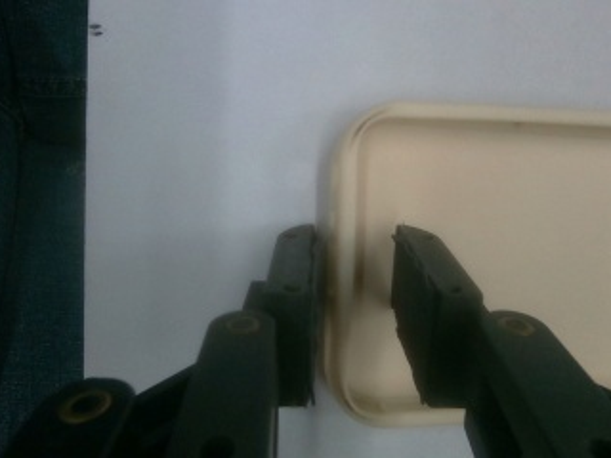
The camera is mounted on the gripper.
| relative depth point (56, 132) wrt point (442, 329) | 10.9 cm. |
| depth at the phone case at (524, 249) | 12.0 cm. |
| distance from camera to point (41, 250) | 16.7 cm. |
